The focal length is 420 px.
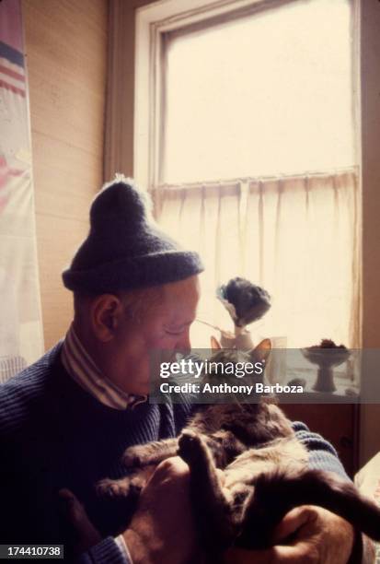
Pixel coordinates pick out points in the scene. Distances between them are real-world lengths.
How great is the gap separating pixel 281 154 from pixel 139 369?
57.7 inches

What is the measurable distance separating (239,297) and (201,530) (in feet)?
3.05

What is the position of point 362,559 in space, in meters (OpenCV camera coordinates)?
(0.22, 0.34, 0.53)

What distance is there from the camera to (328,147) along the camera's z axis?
68.0 inches

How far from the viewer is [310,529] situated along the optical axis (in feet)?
1.65

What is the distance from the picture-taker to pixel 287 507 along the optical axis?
1.69ft

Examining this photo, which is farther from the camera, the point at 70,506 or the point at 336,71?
the point at 336,71

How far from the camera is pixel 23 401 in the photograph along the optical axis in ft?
1.94

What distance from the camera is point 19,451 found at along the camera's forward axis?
54cm

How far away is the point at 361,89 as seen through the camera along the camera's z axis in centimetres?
154

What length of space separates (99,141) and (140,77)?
1.19ft

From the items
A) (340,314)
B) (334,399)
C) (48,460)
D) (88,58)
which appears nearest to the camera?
(48,460)

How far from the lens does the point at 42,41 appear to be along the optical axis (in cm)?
172

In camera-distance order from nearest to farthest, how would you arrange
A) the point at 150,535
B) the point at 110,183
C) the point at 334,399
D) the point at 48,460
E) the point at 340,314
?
the point at 150,535, the point at 48,460, the point at 110,183, the point at 334,399, the point at 340,314

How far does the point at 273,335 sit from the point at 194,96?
3.92 feet

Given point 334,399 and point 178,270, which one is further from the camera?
point 334,399

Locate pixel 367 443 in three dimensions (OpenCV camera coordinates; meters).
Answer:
(0.60, 0.55, 1.43)

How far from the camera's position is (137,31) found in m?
2.02

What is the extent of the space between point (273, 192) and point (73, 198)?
34.4 inches

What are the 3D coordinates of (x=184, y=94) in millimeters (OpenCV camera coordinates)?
(-27, -914, 2064)

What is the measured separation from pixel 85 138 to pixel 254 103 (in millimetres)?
787

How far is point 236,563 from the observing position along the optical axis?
1.49ft

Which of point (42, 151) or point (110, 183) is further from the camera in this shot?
point (42, 151)
